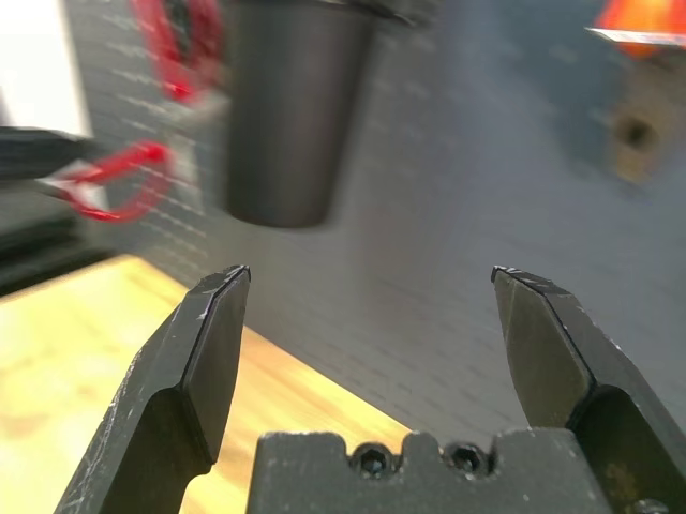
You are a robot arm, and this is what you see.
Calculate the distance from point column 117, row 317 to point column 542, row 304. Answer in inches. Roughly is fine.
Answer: 18 inches
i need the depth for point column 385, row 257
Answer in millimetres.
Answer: 300 millimetres
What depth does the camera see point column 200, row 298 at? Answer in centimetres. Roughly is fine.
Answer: 10 centimetres
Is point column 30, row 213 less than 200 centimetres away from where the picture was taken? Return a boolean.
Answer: True
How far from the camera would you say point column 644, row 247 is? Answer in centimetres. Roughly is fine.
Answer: 20 centimetres
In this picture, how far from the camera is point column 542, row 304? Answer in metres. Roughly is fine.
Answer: 0.10 metres
